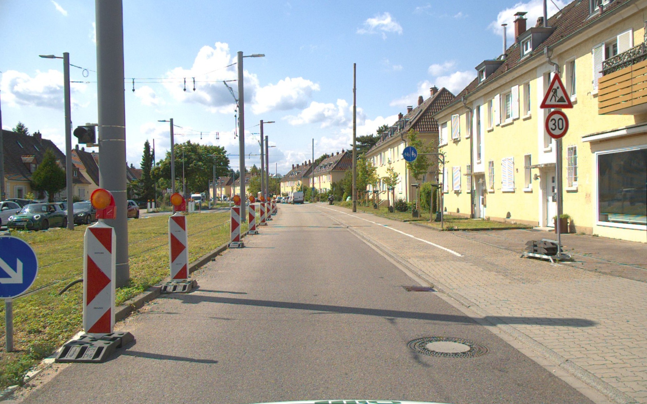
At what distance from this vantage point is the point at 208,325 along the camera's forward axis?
634cm

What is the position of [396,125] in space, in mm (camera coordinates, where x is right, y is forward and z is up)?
(6982, 56115, 7176)

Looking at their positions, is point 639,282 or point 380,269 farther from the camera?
point 380,269

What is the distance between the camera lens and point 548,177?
830 inches

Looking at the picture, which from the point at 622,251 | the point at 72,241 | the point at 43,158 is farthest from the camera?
the point at 43,158

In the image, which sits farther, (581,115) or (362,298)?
(581,115)

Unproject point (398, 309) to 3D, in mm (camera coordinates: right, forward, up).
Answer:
(948, 7441, -1440)

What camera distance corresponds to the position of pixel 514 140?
23.9 m

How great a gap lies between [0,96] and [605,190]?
4591cm

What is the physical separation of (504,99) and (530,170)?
4.15 meters

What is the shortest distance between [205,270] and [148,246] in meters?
8.42

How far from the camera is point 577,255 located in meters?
12.5

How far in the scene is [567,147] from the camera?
1919 cm

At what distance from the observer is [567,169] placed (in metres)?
19.2

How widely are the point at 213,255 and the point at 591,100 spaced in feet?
42.0

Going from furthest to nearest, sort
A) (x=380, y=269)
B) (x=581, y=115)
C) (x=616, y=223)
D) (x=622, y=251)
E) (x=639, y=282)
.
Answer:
(x=581, y=115) > (x=616, y=223) > (x=622, y=251) > (x=380, y=269) > (x=639, y=282)

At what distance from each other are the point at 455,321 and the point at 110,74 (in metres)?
6.23

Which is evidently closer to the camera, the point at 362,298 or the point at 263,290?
the point at 362,298

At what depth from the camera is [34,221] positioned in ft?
88.8

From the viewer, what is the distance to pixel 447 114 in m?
34.2

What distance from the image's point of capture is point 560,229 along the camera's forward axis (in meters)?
18.8

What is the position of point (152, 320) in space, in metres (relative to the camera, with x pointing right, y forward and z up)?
(-2.15, 6.63, -1.41)

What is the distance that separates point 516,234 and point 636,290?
10859mm
